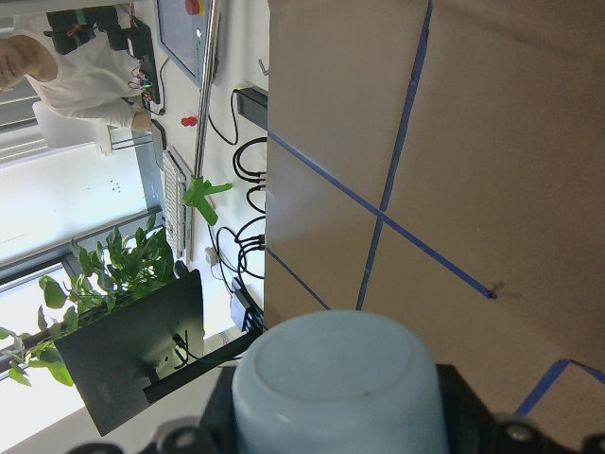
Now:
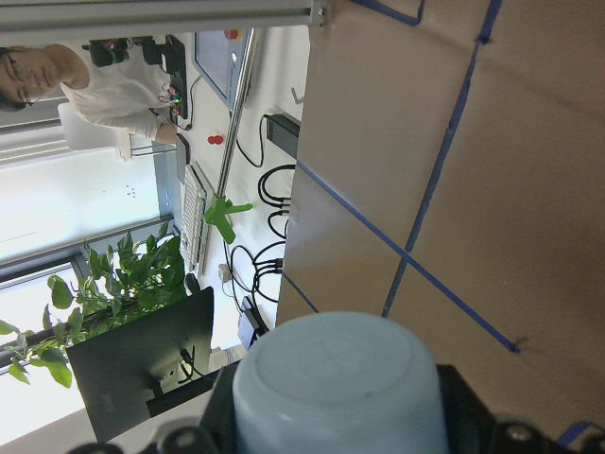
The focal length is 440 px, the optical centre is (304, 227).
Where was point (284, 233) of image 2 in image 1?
[263, 208]
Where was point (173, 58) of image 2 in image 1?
[139, 42]
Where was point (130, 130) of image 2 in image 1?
[105, 120]
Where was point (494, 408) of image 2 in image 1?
[478, 357]
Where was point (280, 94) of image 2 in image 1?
[248, 67]
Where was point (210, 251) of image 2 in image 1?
[196, 236]
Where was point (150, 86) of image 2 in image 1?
[120, 73]
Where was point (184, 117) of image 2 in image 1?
[157, 102]
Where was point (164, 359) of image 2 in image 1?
[157, 346]
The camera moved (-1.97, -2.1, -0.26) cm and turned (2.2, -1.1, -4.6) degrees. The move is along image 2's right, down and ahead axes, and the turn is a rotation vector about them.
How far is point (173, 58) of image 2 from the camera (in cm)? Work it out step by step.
Match in image 1: (139, 42)
Lens distortion: small
Corrected for the turn = (139, 42) rotated by (-2.2, 1.1, 4.6) degrees = (165, 51)
Shift in x = 165 - 173 = -8 px, too small to triangulate
Depth by eye ≈ 109.3 cm
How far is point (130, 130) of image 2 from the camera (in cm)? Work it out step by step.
Match in image 1: (105, 120)
Lens distortion: small
Corrected for the turn = (105, 120) rotated by (-2.2, 1.1, 4.6) degrees = (125, 124)
Shift in y = 124 - 130 = -6 px, too small to triangulate
Depth by eye ≈ 159.1 cm
